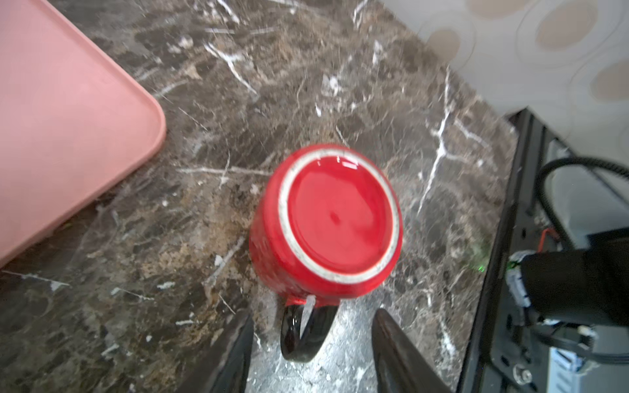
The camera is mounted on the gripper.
The pink tray at (84,123) would fall on which page of a book spread, right or left, if the image is printed as-is?
Left.
Should a rope on the pink tray at (84,123) be pulled leftwards to centre it in the frame?
No.
